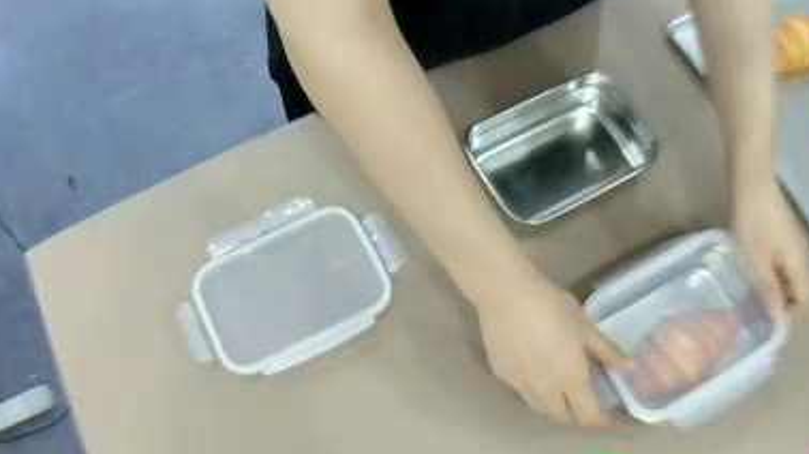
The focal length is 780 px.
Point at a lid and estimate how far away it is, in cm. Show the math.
Pixel: (296, 281)
Edge pixels: (186, 334), (391, 236)
Span in pixels = sqrt((391 - 186)^2 + (334 - 236)^2) = 227 px
Real span: about 23.1 cm
Distance = focal length * real span / span in pixels = 780 * 23.1 / 227 = 79.4 cm
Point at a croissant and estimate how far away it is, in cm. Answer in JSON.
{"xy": [803, 39], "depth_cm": 81.1}
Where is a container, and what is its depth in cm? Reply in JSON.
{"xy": [566, 146], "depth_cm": 82.8}
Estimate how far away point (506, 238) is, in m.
0.633
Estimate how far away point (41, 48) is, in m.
2.052
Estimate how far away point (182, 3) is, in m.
2.069
